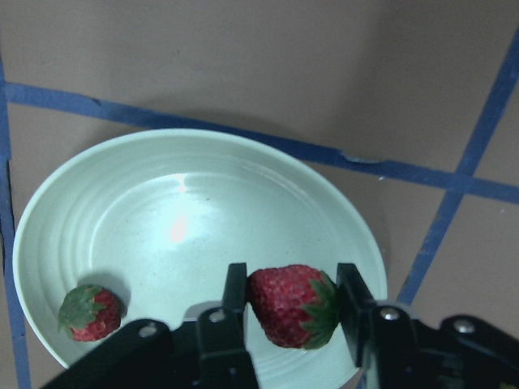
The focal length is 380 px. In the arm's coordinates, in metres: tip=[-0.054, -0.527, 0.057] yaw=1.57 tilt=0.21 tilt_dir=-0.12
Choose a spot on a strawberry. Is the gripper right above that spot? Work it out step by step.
Strawberry: pixel (293, 306)
Going straight down, the gripper lands at: (293, 285)
Gap right in the image ~ -0.001 m
Gap up in the image ~ 0.009 m (measured in the arm's xy plane; from this camera angle, the point appears below the landing spot)
Image right, in the arm's axes = (cos(yaw), sin(yaw)) = (cos(1.57), sin(1.57)) = (0.001, 1.000)
Image up, in the arm's axes = (-sin(yaw), cos(yaw)) = (-1.000, 0.001)
Move = gap right * image right + gap up * image up = -0.001 * (0.001, 1.000) + 0.009 * (-1.000, 0.001) = (-0.009, -0.001) m
Target = tip + move = (-0.054, -0.527) + (-0.009, -0.001) = (-0.063, -0.528) m
Length of the move = sqrt((-0.009)**2 + (-0.001)**2) = 0.009 m
Lined up (within 0.02 m)? 0.009 < 0.02, so yes
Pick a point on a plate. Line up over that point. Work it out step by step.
Plate: pixel (203, 236)
Going straight down, the gripper lands at: (293, 285)
Gap right in the image ~ -0.048 m
Gap up in the image ~ -0.005 m (measured in the arm's xy plane; from this camera angle, the point appears above the landing spot)
Image right, in the arm's axes = (cos(yaw), sin(yaw)) = (cos(1.57), sin(1.57)) = (0.001, 1.000)
Image up, in the arm's axes = (-sin(yaw), cos(yaw)) = (-1.000, 0.001)
Move = gap right * image right + gap up * image up = -0.048 * (0.001, 1.000) + (-0.005) * (-1.000, 0.001) = (0.005, -0.048) m
Target = tip + move = (-0.054, -0.527) + (0.005, -0.048) = (-0.049, -0.575) m
Length of the move = sqrt(0.005**2 + (-0.048)**2) = 0.048 m
Lined up before moving (within 0.02 m)? 0.048 >= 0.02, so no
